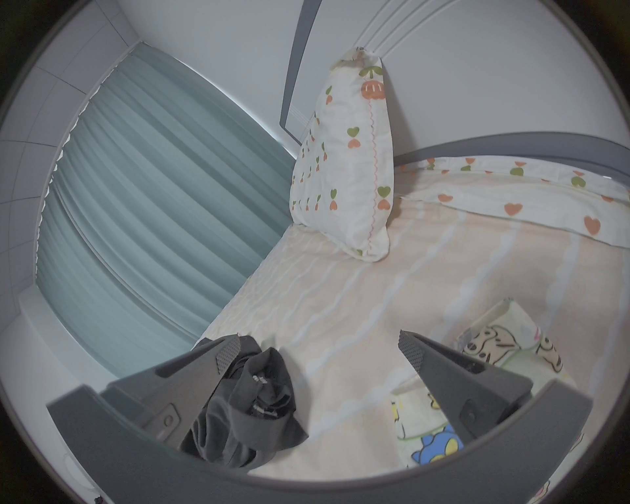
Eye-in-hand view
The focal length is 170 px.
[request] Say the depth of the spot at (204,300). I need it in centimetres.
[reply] 118.3
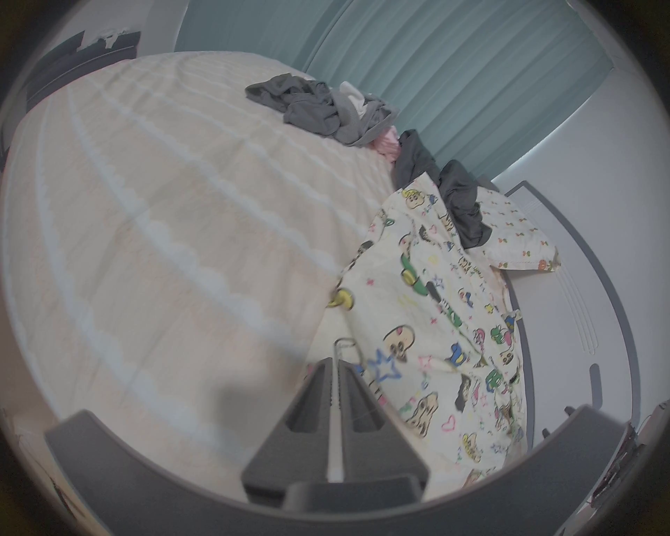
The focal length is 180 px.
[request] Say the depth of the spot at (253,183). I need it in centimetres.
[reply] 16.8
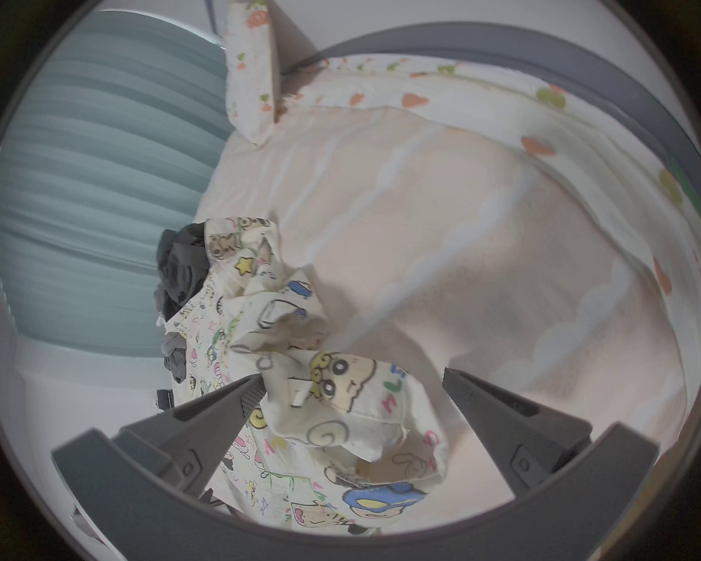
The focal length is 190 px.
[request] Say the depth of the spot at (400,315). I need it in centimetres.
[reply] 11.4
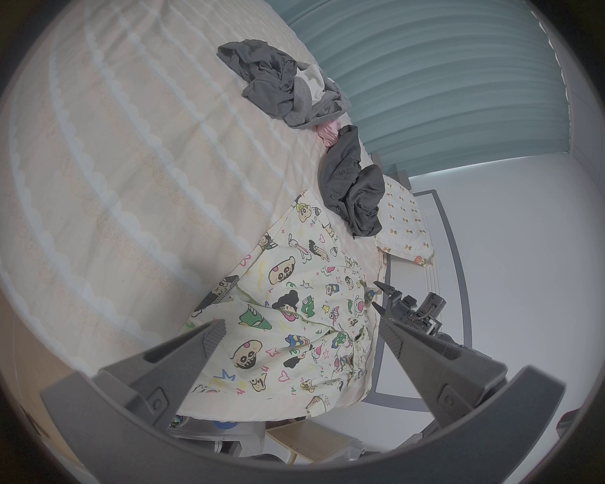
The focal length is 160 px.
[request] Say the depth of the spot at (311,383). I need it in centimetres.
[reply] 27.7
